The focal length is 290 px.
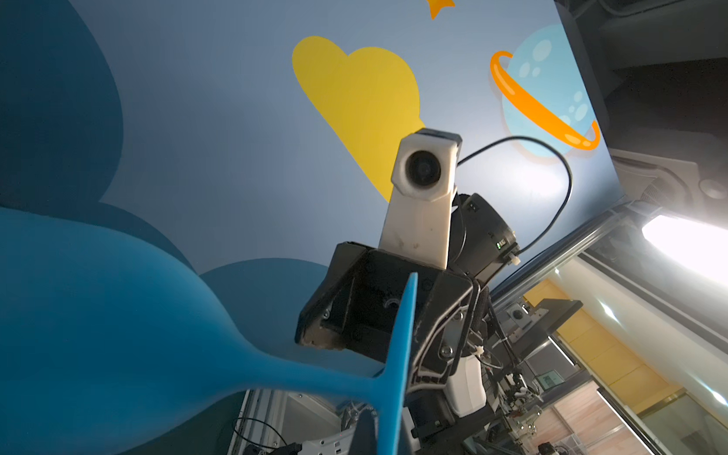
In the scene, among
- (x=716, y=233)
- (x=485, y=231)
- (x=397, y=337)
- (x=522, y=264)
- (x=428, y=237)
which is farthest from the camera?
(x=522, y=264)

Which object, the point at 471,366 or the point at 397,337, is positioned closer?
the point at 397,337

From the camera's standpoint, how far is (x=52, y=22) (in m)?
0.503

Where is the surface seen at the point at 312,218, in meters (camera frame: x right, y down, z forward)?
(-0.112, -0.014, 0.652)

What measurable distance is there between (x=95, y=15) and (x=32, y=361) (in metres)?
0.628

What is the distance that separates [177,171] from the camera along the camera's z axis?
23.40 inches

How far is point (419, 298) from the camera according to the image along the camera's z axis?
0.186 metres

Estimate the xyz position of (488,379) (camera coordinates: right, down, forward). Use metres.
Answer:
(0.194, 0.222, 0.431)

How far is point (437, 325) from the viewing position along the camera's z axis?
0.580 ft

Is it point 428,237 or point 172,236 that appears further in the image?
point 172,236

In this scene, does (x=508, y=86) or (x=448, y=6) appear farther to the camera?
(x=508, y=86)

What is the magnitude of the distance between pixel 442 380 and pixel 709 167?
2.741 metres

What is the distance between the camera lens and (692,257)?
0.524 meters

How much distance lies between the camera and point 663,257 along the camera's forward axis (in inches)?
22.83

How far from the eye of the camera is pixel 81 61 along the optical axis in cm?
52.3

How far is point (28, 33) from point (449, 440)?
2.827 feet

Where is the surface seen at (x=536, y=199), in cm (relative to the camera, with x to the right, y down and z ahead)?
(40.9, -5.8, 68.2)

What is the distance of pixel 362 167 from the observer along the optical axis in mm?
621

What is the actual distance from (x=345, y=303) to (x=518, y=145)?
0.596 metres

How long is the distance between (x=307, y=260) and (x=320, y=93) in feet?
1.084

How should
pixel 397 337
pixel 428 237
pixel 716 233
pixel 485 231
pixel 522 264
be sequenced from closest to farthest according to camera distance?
pixel 397 337 < pixel 428 237 < pixel 485 231 < pixel 716 233 < pixel 522 264

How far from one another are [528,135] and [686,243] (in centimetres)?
35.4

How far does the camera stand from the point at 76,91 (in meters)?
0.537
